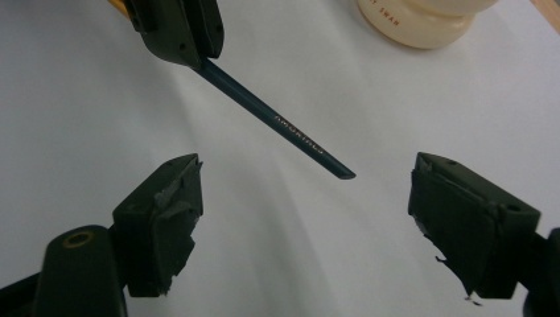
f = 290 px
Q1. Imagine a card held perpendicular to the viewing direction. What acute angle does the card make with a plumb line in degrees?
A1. about 64°

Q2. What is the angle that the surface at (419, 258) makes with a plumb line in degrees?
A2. about 90°

